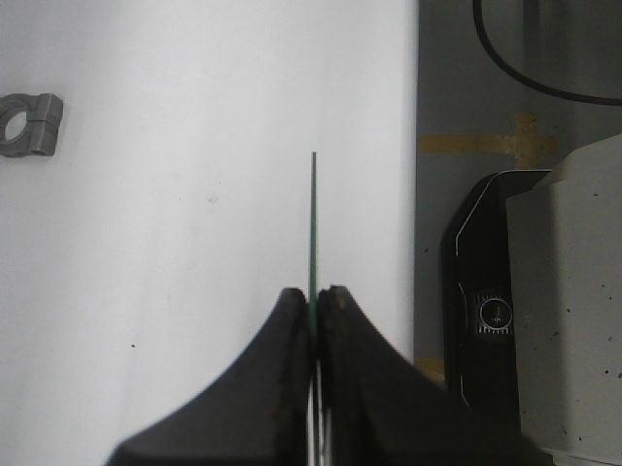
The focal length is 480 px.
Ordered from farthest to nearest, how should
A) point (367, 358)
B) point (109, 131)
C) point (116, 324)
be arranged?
point (109, 131)
point (116, 324)
point (367, 358)

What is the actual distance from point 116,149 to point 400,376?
257 mm

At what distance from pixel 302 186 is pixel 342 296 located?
0.155 m

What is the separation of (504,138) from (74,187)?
0.915m

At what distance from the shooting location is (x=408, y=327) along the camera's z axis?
0.235m

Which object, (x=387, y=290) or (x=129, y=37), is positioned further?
(x=129, y=37)

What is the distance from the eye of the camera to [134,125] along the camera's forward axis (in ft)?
0.956

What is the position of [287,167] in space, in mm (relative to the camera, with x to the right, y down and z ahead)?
(-14, -25, 267)

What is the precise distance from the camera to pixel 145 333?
258 millimetres

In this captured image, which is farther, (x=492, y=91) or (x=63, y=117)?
(x=492, y=91)

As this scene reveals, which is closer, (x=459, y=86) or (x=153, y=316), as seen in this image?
(x=153, y=316)

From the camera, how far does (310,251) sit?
0.248 metres

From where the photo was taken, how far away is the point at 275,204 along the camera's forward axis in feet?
0.863

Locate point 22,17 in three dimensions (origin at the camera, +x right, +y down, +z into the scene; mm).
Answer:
(-198, -133, 329)

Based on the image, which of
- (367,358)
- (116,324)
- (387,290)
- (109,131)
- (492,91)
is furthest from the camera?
(492,91)

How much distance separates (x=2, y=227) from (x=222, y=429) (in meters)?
0.289

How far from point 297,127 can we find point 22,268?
180 millimetres

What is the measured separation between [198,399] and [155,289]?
20.4 centimetres

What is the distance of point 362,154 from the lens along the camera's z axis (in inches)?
10.30

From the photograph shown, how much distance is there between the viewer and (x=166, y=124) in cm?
28.8

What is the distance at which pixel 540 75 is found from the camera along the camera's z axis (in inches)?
40.67

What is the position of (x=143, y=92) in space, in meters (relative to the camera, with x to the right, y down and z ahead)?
(-0.104, -0.074, 0.297)

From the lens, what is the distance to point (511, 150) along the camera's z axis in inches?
39.26
